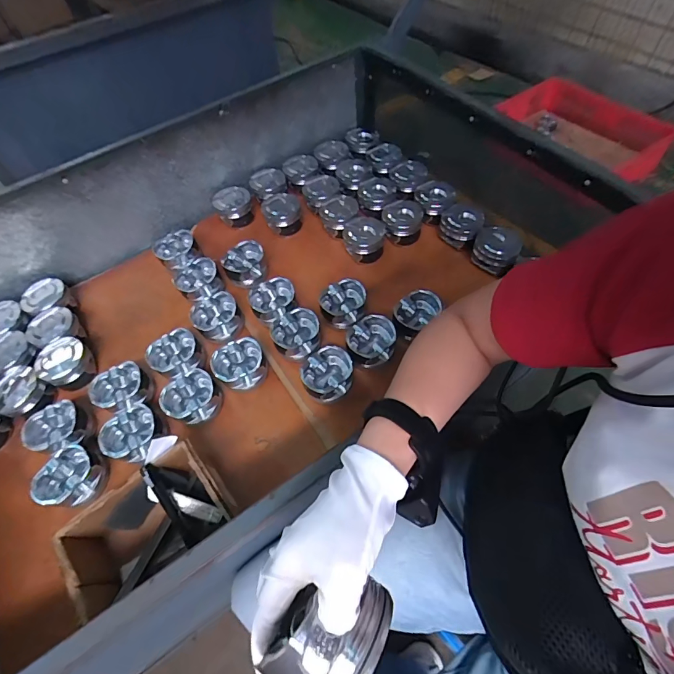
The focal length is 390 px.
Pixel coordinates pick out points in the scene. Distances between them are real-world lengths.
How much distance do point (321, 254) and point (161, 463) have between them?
19.50 inches

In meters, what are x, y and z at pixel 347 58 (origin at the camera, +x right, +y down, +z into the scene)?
(0.021, -0.586, 0.813)

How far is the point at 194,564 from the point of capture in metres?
0.36

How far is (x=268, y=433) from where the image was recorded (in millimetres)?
624

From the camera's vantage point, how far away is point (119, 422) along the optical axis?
0.61 m

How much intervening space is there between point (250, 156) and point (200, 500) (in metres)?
0.72

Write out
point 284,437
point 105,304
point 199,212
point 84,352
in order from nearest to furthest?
1. point 284,437
2. point 84,352
3. point 105,304
4. point 199,212

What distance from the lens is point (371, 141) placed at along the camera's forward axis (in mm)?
923

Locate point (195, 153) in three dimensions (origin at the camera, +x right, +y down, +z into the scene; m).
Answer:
(-0.290, -0.378, 0.794)

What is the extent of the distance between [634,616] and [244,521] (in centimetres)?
30.0

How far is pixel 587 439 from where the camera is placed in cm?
25.9

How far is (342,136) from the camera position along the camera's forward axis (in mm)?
949

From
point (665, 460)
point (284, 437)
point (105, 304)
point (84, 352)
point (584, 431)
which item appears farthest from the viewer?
point (105, 304)

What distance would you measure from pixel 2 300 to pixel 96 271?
0.580ft

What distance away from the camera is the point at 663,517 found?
210 millimetres

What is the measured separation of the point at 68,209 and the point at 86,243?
8.0 centimetres

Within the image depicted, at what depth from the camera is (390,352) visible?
2.158 feet

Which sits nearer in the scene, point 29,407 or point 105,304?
point 29,407

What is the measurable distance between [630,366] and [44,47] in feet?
5.16

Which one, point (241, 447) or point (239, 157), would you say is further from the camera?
point (239, 157)

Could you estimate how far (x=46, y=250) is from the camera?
769 mm

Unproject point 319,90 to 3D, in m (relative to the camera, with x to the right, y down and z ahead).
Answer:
(-0.038, -0.529, 0.828)

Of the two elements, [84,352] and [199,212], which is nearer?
[84,352]
